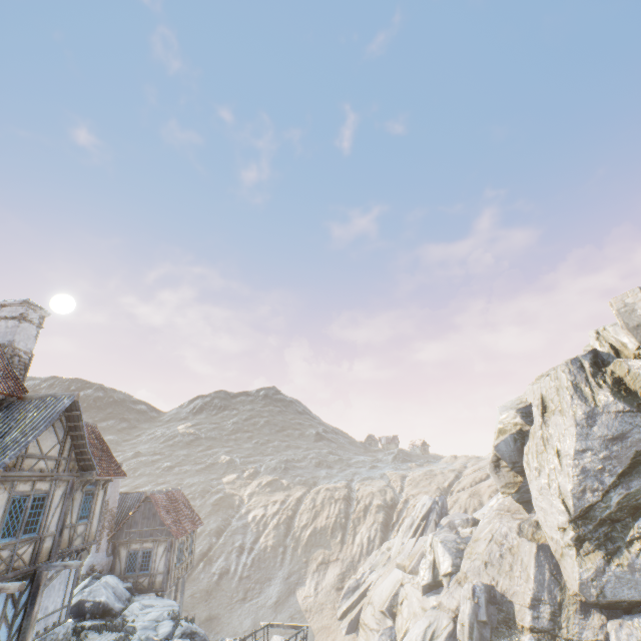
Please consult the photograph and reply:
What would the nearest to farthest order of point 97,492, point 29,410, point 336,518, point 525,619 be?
point 29,410 < point 97,492 < point 525,619 < point 336,518

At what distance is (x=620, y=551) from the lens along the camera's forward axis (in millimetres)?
17953

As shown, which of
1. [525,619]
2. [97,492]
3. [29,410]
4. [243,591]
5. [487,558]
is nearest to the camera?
[29,410]

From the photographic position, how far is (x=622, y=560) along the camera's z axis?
1770cm

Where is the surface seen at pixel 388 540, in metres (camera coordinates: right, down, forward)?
(9.64, 31.36, 45.72)

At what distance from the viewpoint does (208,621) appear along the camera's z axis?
35.9 m

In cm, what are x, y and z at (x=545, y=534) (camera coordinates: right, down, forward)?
(1680, 1598, 2395)

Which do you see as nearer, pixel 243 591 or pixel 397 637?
pixel 397 637

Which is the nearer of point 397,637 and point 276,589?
point 397,637

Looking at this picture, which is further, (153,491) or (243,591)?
(243,591)

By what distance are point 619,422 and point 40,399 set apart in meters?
29.9

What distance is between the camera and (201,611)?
37.1m

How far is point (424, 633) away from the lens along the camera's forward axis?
24.8m

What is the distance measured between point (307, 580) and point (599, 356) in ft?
137

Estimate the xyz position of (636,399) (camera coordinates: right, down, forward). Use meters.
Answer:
(18.99, 4.73, 19.27)

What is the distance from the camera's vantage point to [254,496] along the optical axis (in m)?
63.7

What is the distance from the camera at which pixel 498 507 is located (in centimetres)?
3100

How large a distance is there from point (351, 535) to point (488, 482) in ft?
75.3

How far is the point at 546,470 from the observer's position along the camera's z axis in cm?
2305

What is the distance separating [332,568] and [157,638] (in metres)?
34.5

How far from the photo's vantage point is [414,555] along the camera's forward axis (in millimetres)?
34688

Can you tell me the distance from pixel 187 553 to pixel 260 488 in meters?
44.3

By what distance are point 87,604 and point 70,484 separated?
10033 millimetres
